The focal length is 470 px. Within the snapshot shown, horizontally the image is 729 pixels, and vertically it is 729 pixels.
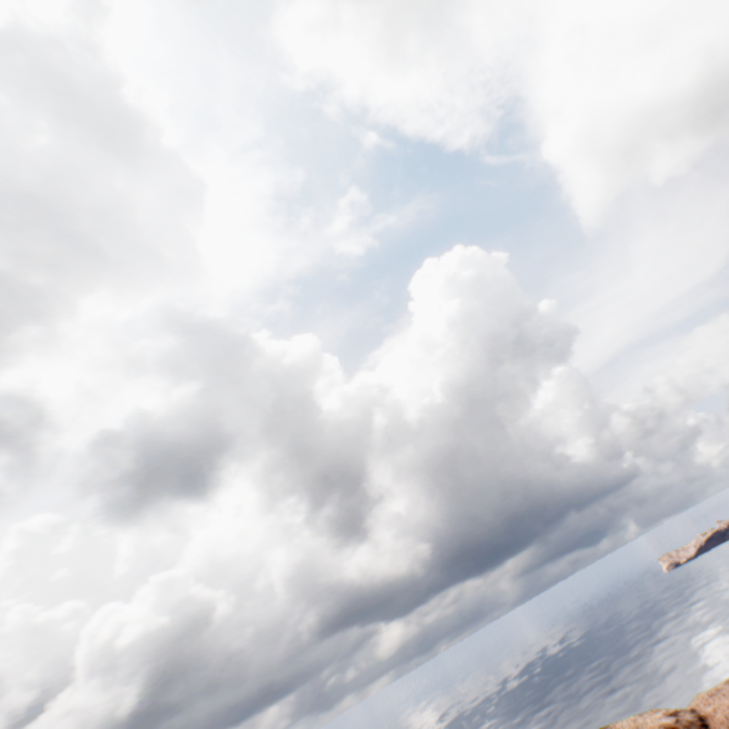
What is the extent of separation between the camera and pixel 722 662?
7235cm

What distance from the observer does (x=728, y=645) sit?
76666 mm

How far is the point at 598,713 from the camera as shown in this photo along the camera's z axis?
268 ft

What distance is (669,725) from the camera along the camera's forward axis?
113 ft

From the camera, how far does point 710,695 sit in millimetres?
40254

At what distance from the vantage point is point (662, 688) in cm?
7634

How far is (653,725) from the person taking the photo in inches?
1379
